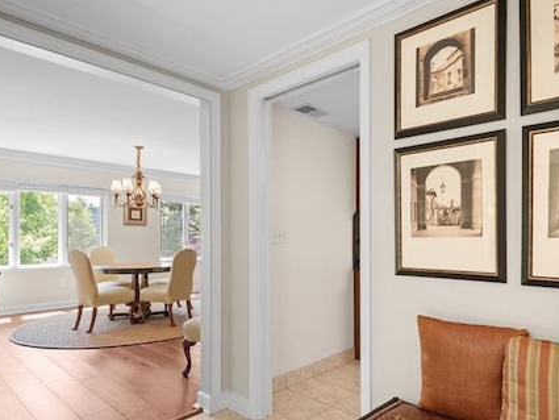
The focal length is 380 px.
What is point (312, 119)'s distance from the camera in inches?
139

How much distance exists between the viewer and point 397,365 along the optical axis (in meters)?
1.85

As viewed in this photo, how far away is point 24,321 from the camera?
5.90 meters

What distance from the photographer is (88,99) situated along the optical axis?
3.96 meters

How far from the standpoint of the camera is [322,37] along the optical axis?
2.30 metres

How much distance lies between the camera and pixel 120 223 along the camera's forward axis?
299 inches

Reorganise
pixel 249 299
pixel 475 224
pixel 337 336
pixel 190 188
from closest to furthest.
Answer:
pixel 475 224, pixel 249 299, pixel 337 336, pixel 190 188

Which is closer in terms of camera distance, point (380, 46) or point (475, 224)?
point (475, 224)

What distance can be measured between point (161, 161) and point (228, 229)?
14.9ft

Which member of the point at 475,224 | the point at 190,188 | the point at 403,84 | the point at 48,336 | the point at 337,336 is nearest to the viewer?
the point at 475,224

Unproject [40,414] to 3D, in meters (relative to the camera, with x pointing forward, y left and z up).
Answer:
(2.83, 1.68, -1.45)

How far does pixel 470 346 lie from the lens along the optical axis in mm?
1467

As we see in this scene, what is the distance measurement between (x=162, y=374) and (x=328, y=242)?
194 centimetres

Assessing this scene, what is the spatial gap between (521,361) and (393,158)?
109 centimetres

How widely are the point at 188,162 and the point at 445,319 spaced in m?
6.12

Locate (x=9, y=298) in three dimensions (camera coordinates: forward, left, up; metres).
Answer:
(6.49, 4.21, -1.42)

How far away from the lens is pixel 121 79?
2653mm

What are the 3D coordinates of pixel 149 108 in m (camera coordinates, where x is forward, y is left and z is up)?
(4.18, 1.30, 1.02)

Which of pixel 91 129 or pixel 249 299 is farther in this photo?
pixel 91 129

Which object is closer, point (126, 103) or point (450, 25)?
point (450, 25)

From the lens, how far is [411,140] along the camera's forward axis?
74.4 inches

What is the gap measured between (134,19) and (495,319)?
2.37m

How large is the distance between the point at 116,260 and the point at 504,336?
7137mm
